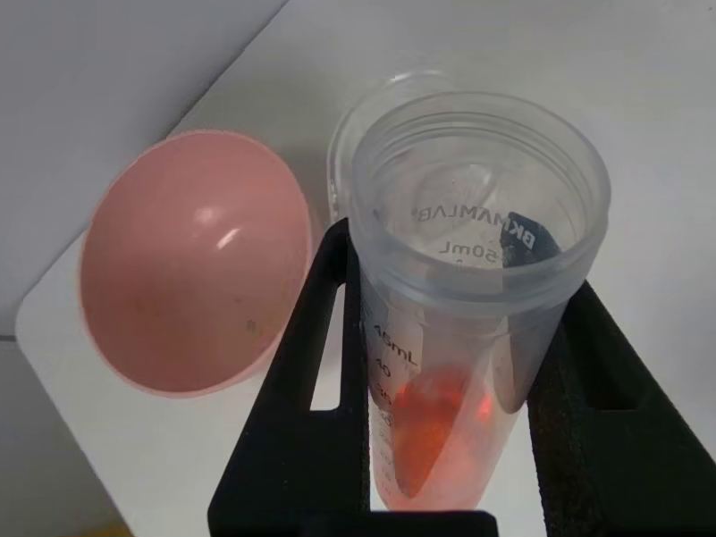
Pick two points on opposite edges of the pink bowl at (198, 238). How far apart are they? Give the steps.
Actual span ≈ 14.9 cm
Edges: (143, 387), (243, 136)
Apparent span = √((243 − 143)² + (387 − 136)²) = 270 px
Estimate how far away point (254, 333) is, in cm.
36.6
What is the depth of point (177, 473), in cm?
38.9
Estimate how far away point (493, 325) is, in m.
0.08
